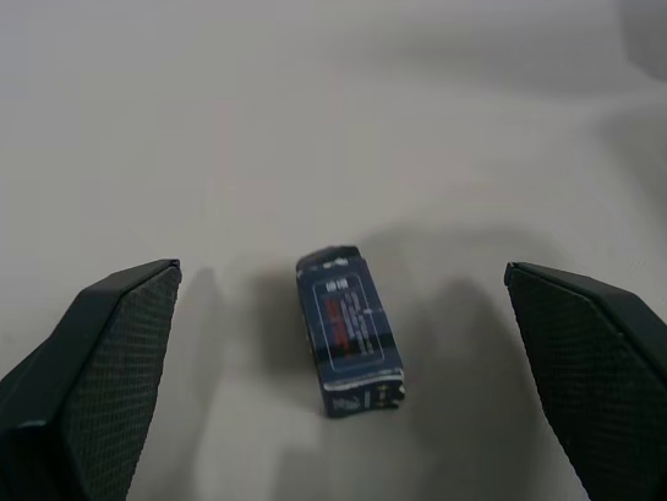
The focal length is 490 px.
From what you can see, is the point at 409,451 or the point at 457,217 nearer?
the point at 409,451

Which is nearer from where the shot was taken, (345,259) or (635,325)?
(635,325)

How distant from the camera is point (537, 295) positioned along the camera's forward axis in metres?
0.090

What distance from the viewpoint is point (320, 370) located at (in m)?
0.087

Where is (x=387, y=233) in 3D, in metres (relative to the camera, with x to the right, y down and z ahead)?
(0.013, -0.004, 0.122)

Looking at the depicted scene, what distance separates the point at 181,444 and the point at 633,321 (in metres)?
0.081

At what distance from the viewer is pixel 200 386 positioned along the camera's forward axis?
0.100 m

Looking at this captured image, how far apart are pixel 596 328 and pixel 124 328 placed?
70mm

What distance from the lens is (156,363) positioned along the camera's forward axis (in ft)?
0.271

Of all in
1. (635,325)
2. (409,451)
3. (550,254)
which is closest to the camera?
(635,325)

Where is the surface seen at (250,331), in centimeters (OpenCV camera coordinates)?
(-1.9, 1.8, 10.8)

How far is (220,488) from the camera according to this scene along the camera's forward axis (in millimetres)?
88

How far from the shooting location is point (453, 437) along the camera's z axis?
0.301 feet

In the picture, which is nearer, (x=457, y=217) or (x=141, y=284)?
(x=141, y=284)

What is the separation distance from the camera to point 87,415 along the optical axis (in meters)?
0.060

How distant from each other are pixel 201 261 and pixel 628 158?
121 mm

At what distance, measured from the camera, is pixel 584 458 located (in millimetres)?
76

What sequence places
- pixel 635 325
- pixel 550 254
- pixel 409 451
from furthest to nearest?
pixel 550 254, pixel 409 451, pixel 635 325

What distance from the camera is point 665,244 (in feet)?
0.386

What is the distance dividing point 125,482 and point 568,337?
2.88 inches

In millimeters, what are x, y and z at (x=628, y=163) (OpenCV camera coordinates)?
(82, -24, 135)

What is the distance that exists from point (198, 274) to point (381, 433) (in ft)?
0.187

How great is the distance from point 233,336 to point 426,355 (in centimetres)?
4.2
